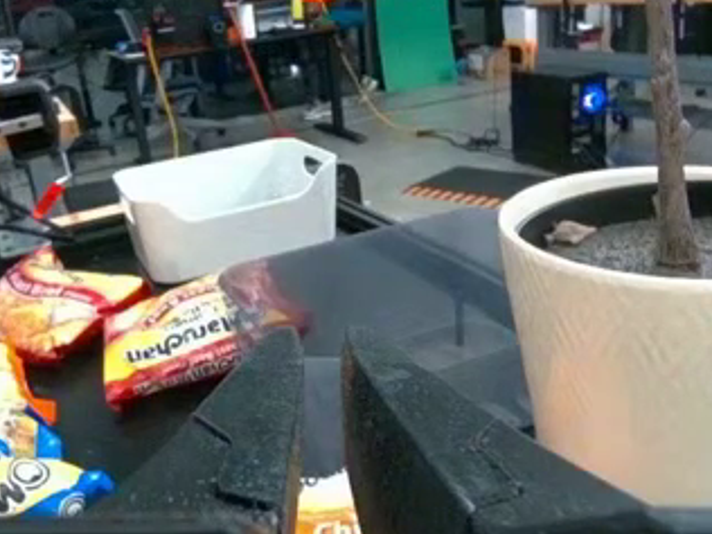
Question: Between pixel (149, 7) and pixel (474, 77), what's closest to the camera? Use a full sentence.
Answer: Out of pixel (149, 7) and pixel (474, 77), closest to the camera is pixel (149, 7).

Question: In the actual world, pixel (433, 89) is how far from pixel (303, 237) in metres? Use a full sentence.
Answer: The Euclidean distance from pixel (433, 89) to pixel (303, 237) measures 4.82 meters.

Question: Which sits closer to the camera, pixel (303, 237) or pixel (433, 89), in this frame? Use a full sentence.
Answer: Measured from the camera, the closer of pixel (303, 237) and pixel (433, 89) is pixel (303, 237).

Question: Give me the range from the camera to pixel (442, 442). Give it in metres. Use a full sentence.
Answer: The z-distance from the camera to pixel (442, 442) is 0.07 meters.

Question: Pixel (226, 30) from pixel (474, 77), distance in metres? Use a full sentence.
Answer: The direct distance between pixel (226, 30) and pixel (474, 77) works out to 2.07 meters.

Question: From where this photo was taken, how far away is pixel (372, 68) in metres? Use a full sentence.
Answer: The camera is separated from pixel (372, 68) by 4.94 meters.

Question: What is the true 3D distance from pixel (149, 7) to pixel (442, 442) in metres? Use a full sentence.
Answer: The Euclidean distance from pixel (149, 7) to pixel (442, 442) measures 4.13 meters.

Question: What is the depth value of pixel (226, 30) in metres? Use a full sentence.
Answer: In camera coordinates, pixel (226, 30) has a depth of 3.98 meters.

